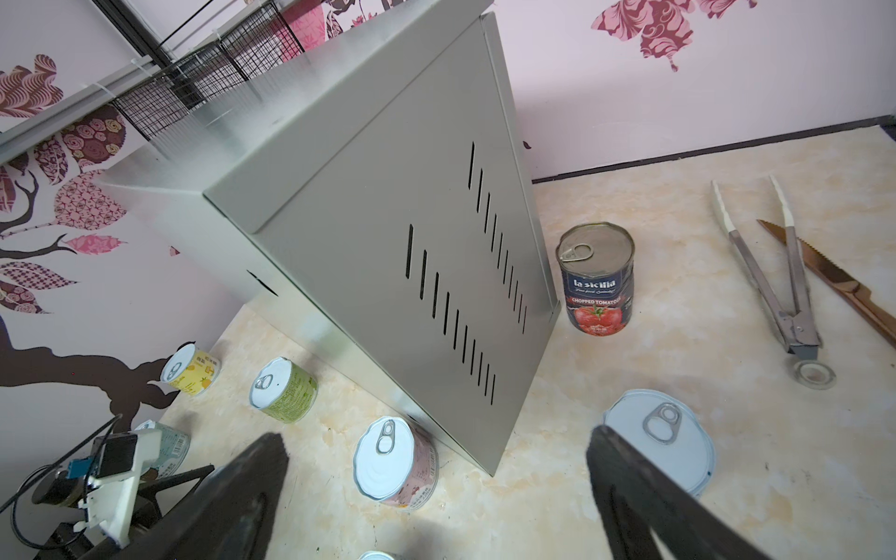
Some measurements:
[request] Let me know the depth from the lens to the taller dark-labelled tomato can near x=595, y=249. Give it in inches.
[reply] 12.9 inches.
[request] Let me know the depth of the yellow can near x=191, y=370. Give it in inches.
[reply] 23.4 inches.
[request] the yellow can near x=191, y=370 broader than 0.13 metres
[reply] No.
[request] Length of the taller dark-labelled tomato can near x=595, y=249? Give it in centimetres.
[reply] 12.3 centimetres.
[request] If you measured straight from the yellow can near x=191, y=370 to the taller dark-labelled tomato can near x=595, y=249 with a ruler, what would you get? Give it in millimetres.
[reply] 711 millimetres.
